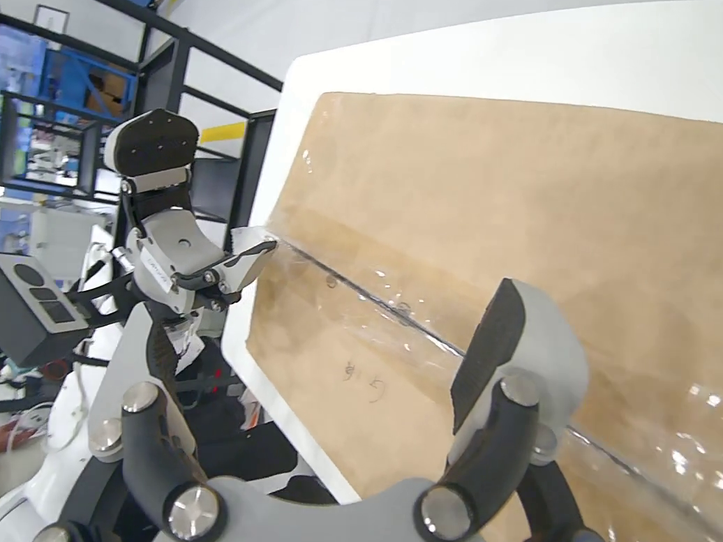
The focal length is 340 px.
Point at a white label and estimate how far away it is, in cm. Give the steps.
Position in the image: (148, 259)
Edge pixels: (141, 249), (170, 289)
Size in the image = √((170 - 141)² + (289 - 249)²) = 49 px
Real size ≈ 3.8 cm
Distance from the camera = focal length · real size / size in the image = 340 · 3.8 / 49 = 26.4 cm
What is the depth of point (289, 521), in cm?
6.4
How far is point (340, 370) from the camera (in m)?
0.25
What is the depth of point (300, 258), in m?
0.29
